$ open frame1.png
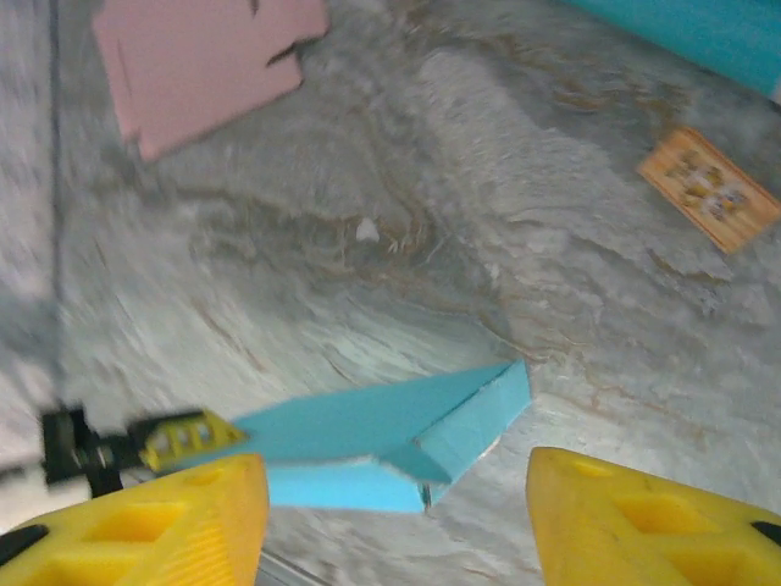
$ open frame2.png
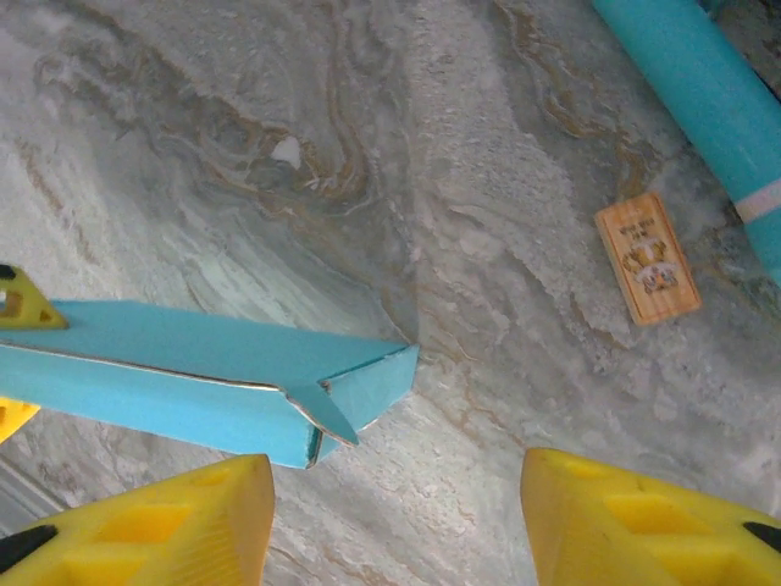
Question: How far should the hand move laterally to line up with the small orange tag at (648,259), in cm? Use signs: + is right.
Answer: +12.3

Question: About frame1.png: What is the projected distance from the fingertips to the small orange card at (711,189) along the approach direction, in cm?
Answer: 15.4

